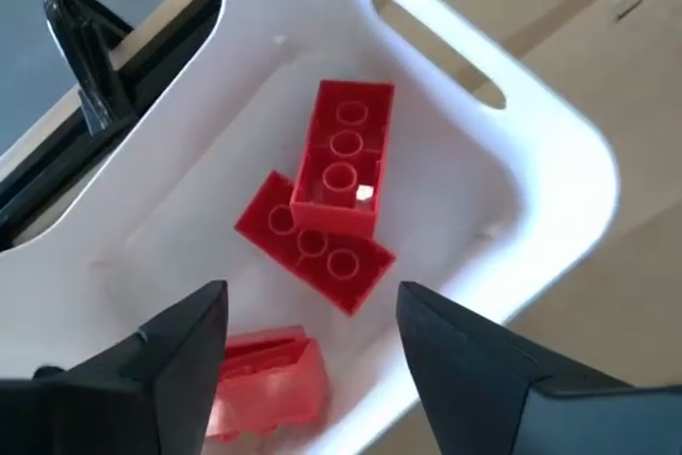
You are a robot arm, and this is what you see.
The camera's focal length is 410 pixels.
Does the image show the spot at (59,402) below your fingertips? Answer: Yes.
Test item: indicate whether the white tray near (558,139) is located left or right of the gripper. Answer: Right, no doubt.
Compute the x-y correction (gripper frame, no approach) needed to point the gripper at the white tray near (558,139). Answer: Go 6.7 cm to the right and 4.1 cm up.
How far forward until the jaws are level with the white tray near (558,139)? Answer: The white tray near (558,139): 1.8 cm.
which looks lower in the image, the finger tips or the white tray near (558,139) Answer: The finger tips are lower in the image.
